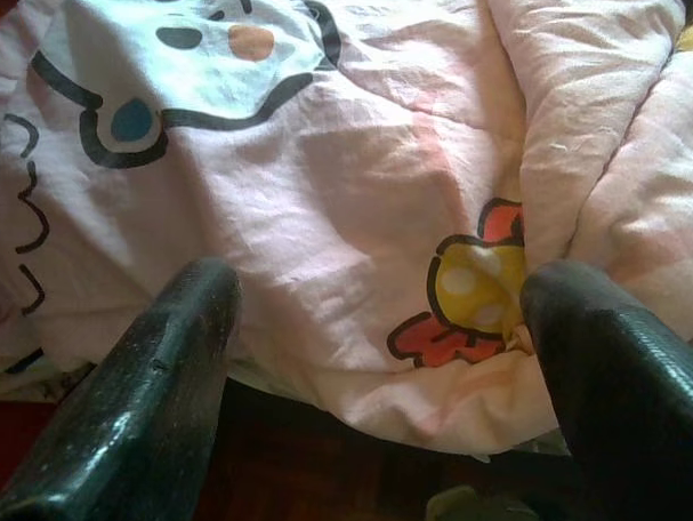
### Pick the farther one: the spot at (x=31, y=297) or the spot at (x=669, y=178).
spot at (x=31, y=297)

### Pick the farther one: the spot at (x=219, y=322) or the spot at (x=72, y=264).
spot at (x=72, y=264)

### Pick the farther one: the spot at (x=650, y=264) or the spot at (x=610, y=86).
spot at (x=610, y=86)

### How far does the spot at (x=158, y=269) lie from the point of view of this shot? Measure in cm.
22.8

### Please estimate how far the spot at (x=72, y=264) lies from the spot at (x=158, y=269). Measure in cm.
5.3

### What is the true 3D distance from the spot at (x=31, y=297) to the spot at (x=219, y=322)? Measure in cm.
22.8

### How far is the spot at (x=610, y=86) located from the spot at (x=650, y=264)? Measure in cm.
6.9

